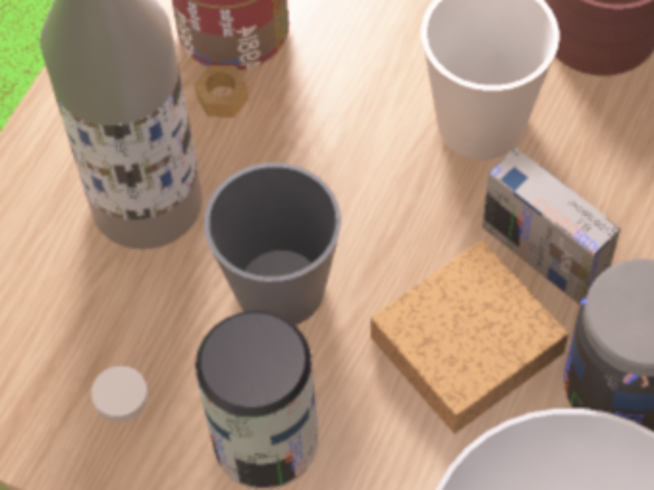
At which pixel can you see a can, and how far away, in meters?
[259,398], 0.911 meters

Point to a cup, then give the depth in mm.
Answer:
(489, 53), 1124 mm

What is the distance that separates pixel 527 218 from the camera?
1.041 meters

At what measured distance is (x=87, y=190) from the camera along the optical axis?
3.475 feet

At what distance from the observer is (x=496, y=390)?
1.016m

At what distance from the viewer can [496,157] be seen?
112.6cm

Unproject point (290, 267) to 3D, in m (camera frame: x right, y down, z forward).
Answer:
(-0.024, 0.015, 1.085)

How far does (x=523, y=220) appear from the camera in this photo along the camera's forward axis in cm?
104.6

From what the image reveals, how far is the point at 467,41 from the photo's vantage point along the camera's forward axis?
1.113 m

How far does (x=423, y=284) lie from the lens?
1.046m

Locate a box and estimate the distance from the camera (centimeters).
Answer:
(548, 224), 102.4 centimeters

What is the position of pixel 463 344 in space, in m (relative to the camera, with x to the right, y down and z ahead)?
(0.086, 0.063, 1.025)

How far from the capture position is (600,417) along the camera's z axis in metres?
0.970
